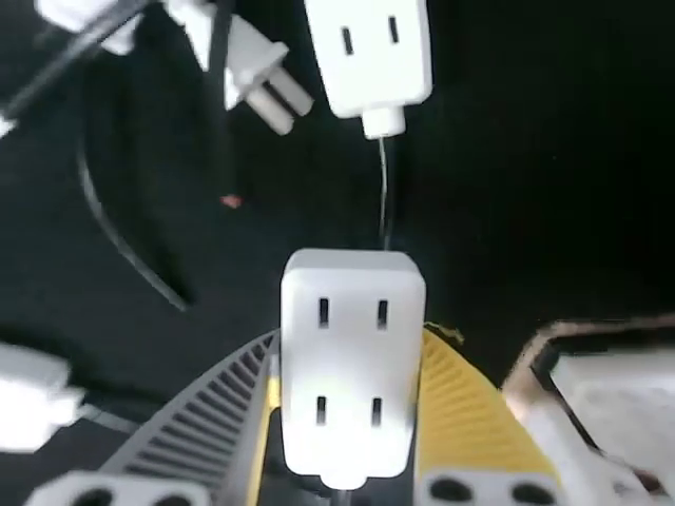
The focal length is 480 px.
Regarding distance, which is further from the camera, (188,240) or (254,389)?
(188,240)

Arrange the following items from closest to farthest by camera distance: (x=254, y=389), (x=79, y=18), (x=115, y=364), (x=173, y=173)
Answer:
(x=254, y=389) → (x=79, y=18) → (x=173, y=173) → (x=115, y=364)

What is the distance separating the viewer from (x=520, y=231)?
0.158 m

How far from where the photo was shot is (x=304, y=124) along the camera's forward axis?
150 millimetres

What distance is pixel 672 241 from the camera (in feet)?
0.512

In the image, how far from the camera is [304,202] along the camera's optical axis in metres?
0.160

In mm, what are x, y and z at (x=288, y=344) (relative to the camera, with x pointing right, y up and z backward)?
(-9, -22, -109)

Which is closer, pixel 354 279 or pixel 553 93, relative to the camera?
pixel 354 279

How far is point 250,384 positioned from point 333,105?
3.00 inches

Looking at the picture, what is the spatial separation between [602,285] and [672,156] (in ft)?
0.149

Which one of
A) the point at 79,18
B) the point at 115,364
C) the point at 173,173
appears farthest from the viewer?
the point at 115,364

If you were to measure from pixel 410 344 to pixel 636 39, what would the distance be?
0.358 ft

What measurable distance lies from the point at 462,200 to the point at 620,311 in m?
0.069

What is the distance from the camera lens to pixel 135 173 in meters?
0.159

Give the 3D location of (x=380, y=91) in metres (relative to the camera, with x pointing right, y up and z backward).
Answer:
(0.014, 0.041, -0.127)

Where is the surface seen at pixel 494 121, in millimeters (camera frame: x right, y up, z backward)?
(51, 38, -146)

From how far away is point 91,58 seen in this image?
0.479ft

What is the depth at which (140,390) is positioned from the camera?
194 mm

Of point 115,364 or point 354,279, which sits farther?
point 115,364

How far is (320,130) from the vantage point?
0.493 ft

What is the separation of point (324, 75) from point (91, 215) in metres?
0.096

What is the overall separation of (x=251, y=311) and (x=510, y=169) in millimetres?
101

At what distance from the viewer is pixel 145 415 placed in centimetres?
19.9
